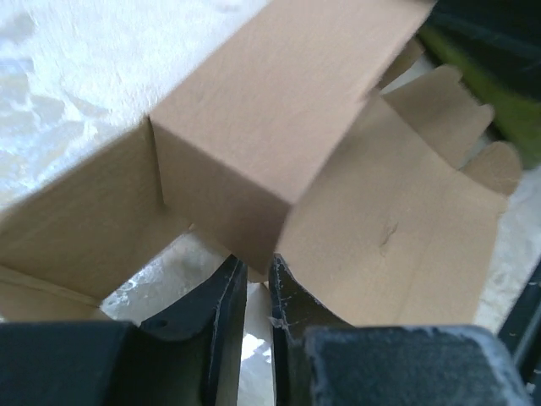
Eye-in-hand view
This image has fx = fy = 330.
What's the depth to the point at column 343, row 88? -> It's about 4.4 inches away.
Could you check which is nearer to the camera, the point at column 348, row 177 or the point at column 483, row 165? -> The point at column 348, row 177 is closer to the camera.
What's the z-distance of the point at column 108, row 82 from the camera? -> Looks like 7.3 inches.
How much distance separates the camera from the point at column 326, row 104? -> Around 4.2 inches.
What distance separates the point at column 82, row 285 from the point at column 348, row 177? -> Best guess: 6.8 inches.
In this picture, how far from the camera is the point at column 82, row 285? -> 5.1 inches or so.
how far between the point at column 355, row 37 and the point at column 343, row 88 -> About 1.0 inches apart.
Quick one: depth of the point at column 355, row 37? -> Roughly 4.7 inches from the viewpoint.
